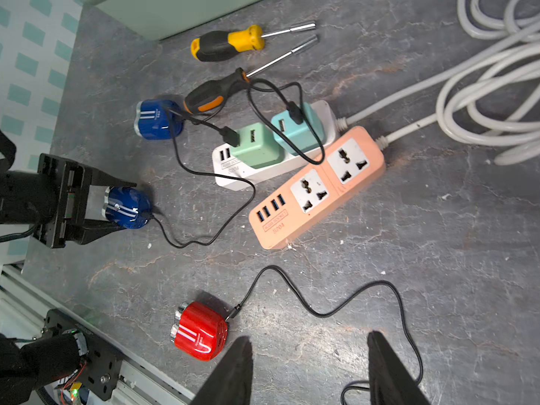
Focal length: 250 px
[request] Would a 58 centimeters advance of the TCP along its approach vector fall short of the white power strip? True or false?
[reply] False
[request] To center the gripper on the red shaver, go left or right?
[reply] left
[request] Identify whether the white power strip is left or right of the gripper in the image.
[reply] left
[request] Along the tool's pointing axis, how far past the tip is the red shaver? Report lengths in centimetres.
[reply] 14.9
